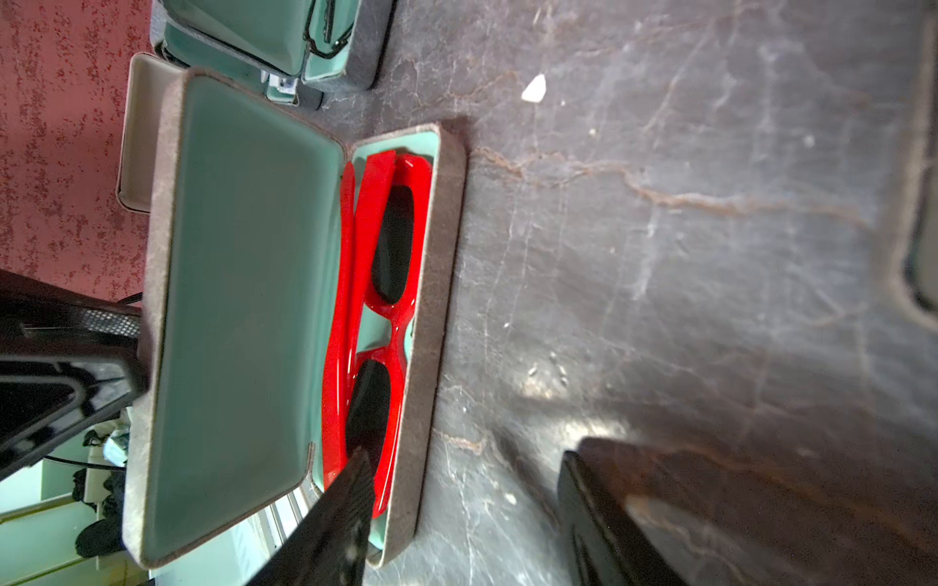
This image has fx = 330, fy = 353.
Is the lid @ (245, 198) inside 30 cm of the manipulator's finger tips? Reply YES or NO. YES
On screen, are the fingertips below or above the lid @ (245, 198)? below
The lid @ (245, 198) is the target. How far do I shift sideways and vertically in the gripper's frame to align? left: 8.5 cm, up: 6.0 cm
